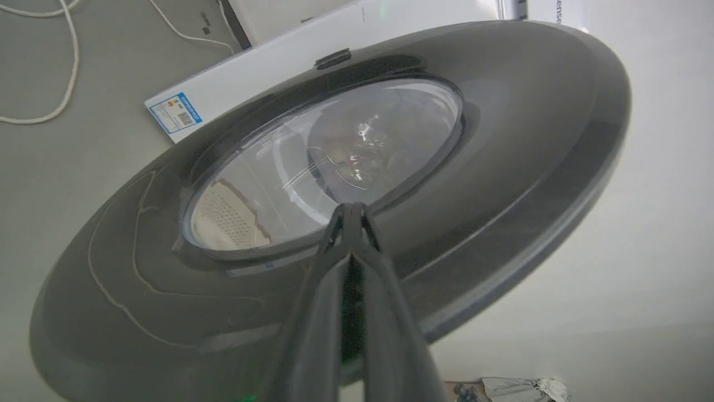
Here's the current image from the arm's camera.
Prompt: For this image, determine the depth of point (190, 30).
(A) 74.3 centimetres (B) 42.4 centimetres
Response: A

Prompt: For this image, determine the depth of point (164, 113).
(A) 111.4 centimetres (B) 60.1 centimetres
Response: B

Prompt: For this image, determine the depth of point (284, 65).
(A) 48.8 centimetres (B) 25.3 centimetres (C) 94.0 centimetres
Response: A

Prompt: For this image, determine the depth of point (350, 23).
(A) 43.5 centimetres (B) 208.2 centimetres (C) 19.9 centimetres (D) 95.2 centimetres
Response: A

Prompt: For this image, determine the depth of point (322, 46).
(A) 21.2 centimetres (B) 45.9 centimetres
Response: B

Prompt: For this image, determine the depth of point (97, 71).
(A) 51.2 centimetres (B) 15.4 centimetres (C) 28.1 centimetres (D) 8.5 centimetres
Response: A

